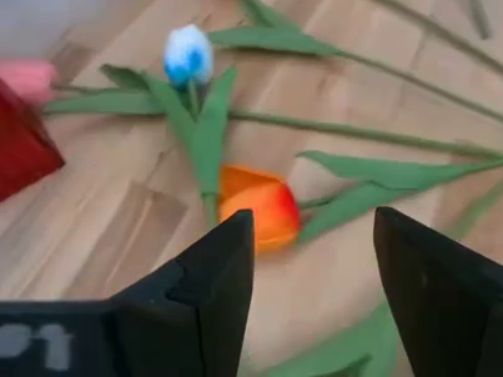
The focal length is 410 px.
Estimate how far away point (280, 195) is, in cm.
20.5
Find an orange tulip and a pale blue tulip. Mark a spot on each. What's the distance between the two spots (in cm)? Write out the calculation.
Orange tulip: at (255, 190), depth ≈ 20.8 cm
Pale blue tulip: at (187, 50), depth ≈ 26.1 cm
Gap across the image ≈ 9.8 cm
Depth gap = 26.1 - 20.8 = 5.3 cm
Straight-line distance = sqrt(gap across the image^2 + depth gap^2) = sqrt(9.8^2 + 5.3^2) = 11.1 cm
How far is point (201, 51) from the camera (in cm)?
26.5
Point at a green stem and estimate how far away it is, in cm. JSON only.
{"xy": [434, 28], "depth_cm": 32.3}
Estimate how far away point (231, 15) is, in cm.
33.0
